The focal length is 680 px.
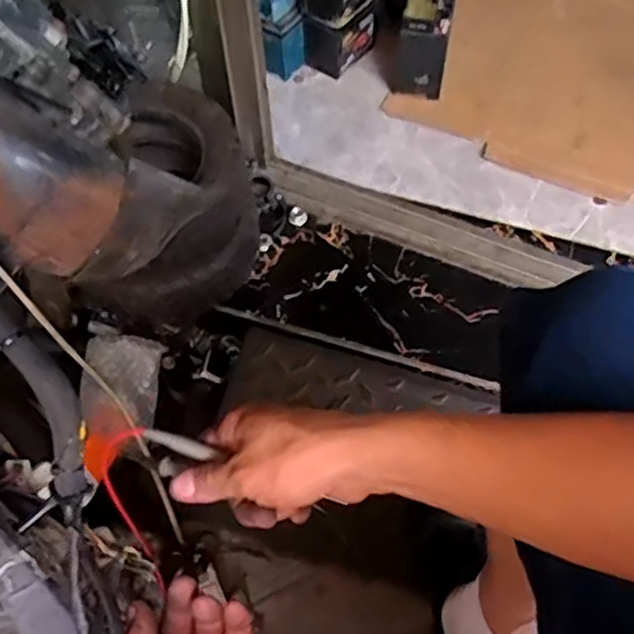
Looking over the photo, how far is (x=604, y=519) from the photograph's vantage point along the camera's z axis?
0.33 metres

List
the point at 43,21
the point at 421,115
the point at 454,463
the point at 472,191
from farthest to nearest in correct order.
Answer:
the point at 421,115 > the point at 472,191 > the point at 43,21 > the point at 454,463

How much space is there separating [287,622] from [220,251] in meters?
0.45

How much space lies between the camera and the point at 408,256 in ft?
3.16

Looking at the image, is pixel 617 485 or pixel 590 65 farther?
pixel 590 65

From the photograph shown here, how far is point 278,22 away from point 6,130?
2.547 feet

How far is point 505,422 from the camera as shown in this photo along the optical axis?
0.38 meters

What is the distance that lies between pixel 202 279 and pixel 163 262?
6.6 centimetres

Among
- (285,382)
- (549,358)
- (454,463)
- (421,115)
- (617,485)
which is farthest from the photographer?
(421,115)

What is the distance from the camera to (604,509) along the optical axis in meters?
0.33

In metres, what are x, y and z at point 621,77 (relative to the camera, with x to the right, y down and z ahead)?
(0.522, -0.407, 1.189)

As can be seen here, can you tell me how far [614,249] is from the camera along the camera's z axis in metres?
0.96

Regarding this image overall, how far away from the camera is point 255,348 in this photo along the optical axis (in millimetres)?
898

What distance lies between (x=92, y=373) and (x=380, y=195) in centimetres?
48.3

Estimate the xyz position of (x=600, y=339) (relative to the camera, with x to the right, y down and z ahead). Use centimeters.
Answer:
(16.9, 1.4, 39.8)

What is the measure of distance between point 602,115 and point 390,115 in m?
0.35

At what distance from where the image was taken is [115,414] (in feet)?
2.67

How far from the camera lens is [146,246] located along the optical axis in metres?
0.50

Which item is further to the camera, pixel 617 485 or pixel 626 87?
pixel 626 87

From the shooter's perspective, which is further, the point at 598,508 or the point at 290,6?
the point at 290,6

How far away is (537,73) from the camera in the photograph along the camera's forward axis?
118.6cm

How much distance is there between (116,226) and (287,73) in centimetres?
78.5

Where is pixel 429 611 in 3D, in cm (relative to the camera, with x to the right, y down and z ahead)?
(13.5, 35.3, 77.6)
